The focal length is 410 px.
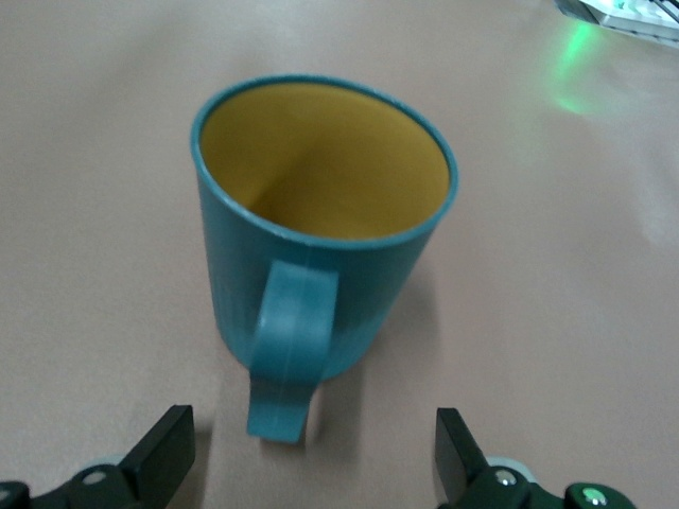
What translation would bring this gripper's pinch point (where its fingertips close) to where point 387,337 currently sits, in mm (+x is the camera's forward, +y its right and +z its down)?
(28, 31, -25)

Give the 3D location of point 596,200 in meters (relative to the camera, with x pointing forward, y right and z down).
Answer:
(0.300, 0.187, -0.043)

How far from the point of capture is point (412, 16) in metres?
0.462

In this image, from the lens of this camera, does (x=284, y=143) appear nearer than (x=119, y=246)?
Yes

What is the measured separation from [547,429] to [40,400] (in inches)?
8.03

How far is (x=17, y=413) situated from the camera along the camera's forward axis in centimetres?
14.5

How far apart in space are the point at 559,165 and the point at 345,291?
0.918ft

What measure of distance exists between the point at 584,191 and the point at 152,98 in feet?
1.035

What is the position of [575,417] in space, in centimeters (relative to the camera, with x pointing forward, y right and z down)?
(18.6, 10.6, 7.2)

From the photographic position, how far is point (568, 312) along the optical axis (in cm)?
22.5

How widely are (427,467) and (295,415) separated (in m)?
0.070

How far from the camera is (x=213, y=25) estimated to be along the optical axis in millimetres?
355

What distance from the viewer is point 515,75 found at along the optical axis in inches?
16.24

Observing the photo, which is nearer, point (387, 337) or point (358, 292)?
point (358, 292)

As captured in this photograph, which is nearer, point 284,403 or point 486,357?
point 284,403

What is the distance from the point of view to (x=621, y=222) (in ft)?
0.951

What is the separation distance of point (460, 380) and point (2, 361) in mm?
186

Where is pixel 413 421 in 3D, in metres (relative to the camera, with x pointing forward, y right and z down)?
(0.170, 0.029, 0.067)

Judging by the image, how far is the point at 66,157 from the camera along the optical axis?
0.740ft

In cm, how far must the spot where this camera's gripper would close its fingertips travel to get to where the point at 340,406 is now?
1.0

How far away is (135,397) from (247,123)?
0.111 m

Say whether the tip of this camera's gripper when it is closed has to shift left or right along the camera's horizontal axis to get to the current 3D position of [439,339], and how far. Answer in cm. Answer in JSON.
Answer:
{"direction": "right", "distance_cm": 5.7}

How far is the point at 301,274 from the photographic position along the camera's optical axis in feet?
0.338

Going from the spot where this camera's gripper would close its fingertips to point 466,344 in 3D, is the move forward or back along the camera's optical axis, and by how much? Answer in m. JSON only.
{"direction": "forward", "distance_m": 0.035}

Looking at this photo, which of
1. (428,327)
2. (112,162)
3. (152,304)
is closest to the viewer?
(152,304)

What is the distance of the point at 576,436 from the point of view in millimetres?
180

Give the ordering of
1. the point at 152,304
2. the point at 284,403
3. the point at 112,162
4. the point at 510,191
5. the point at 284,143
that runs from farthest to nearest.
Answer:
the point at 510,191 > the point at 112,162 > the point at 152,304 > the point at 284,143 > the point at 284,403
